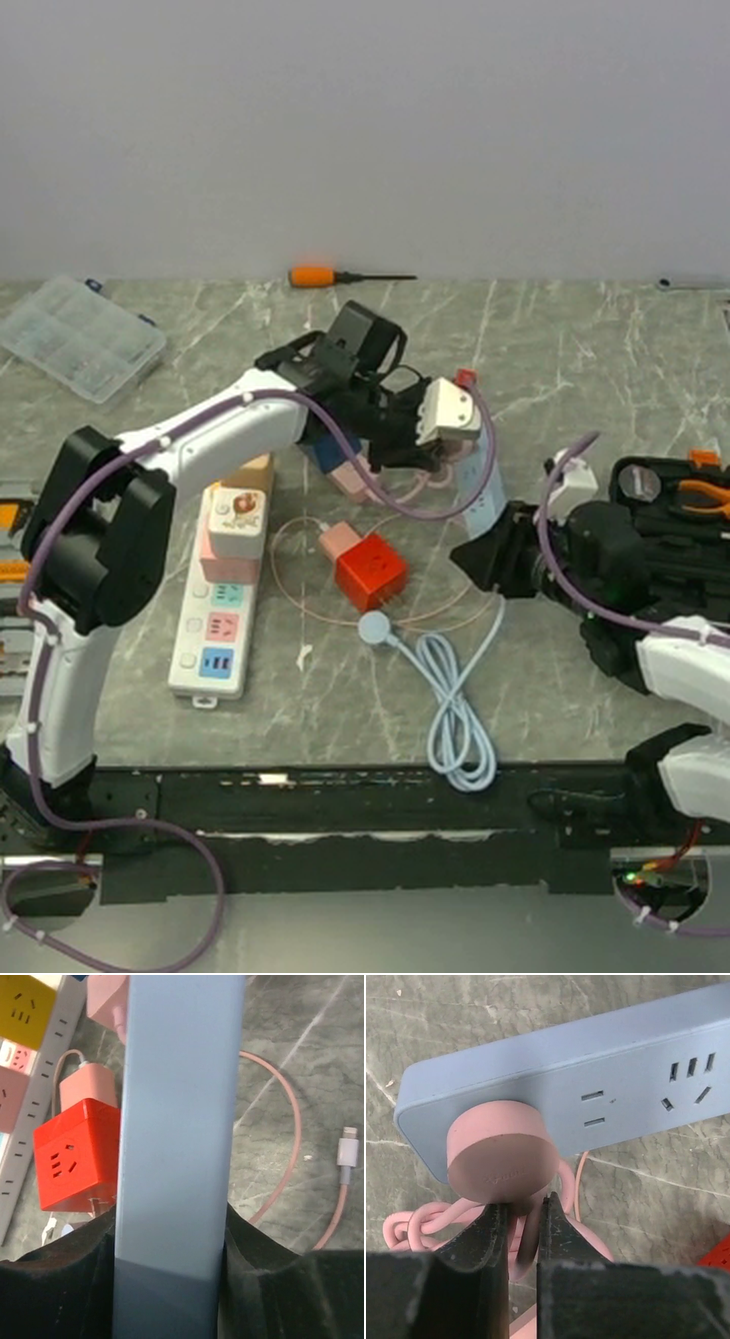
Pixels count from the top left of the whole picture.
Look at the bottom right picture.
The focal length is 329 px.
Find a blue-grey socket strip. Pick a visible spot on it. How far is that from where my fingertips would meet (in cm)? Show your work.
Where the fingertips would meet: pixel (531, 1197), depth: about 14.9 cm
Blue-grey socket strip: pixel (649, 1058), depth: about 10.2 cm
Forward = object depth - fingertip depth = 10.2 - 14.9 = -4.7 cm
Right of the fingertips: about 3.9 cm
Down from the fingertips: about -4.9 cm
Total distance = sqrt(forward^2 + right^2 + down^2) = sqrt((-4.7)^2 + 3.9^2 + (-4.9)^2) = 7.8 cm
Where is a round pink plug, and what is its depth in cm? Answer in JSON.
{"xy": [501, 1154], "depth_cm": 9.7}
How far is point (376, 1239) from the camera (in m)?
0.268
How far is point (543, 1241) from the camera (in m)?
0.090
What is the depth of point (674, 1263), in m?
0.228
